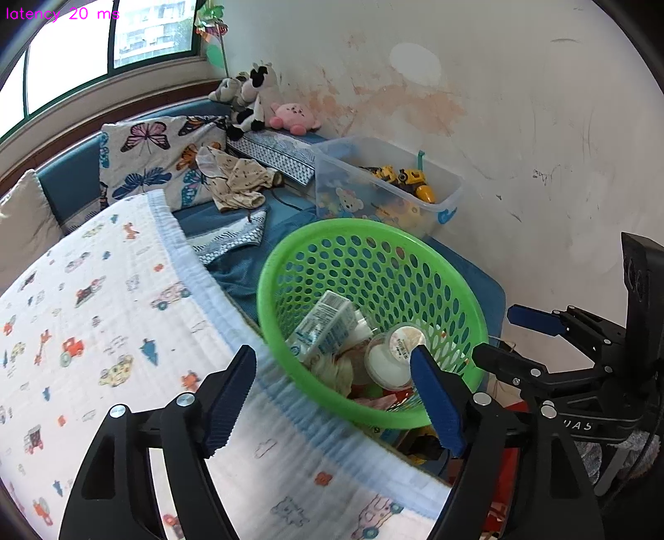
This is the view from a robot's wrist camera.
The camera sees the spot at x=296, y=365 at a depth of 197 mm.
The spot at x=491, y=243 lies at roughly 757 mm from the camera.
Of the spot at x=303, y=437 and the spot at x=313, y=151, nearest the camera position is the spot at x=303, y=437.
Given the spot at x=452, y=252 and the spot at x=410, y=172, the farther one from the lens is the spot at x=452, y=252.
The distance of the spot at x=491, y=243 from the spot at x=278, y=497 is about 909 mm.
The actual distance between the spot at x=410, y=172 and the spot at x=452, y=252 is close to 334 mm.
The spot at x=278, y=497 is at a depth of 138 mm.
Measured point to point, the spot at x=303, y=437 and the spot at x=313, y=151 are 723 mm apart.
